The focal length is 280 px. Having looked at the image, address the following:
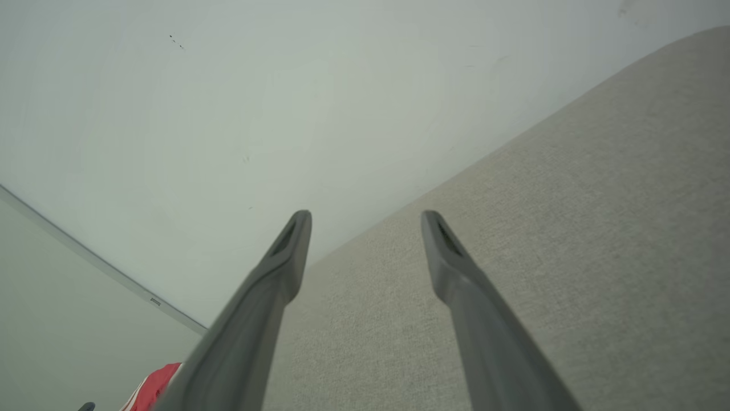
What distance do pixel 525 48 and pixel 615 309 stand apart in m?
0.478

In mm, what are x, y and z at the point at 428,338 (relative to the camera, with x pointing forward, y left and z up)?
(249, -58, -123)

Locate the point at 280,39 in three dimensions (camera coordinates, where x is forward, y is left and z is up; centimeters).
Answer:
(52.9, 16.0, 31.4)

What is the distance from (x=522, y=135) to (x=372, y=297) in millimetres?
312

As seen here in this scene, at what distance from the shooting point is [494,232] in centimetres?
28.7

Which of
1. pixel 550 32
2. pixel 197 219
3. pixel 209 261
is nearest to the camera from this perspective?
pixel 550 32

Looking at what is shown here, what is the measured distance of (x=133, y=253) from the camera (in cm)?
90.0

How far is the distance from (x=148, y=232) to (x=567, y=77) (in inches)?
44.74

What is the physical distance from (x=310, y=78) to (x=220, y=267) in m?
0.656

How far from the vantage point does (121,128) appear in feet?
2.196

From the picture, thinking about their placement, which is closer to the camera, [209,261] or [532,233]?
[532,233]

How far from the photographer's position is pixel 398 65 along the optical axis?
0.525 m

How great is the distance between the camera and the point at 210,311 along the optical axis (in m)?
1.004

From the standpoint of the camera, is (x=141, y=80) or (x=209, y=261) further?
(x=209, y=261)

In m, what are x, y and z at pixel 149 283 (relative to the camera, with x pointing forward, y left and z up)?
(0.970, 0.770, -0.289)

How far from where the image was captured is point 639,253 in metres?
0.185

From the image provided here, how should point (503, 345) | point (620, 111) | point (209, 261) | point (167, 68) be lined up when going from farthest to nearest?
point (209, 261) > point (167, 68) > point (620, 111) > point (503, 345)

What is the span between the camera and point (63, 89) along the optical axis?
25.12 inches

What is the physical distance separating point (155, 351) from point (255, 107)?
0.904 m

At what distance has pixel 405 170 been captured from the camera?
62.8 cm

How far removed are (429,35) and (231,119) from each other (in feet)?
1.475

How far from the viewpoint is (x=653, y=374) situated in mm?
140

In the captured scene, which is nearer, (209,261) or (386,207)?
(386,207)
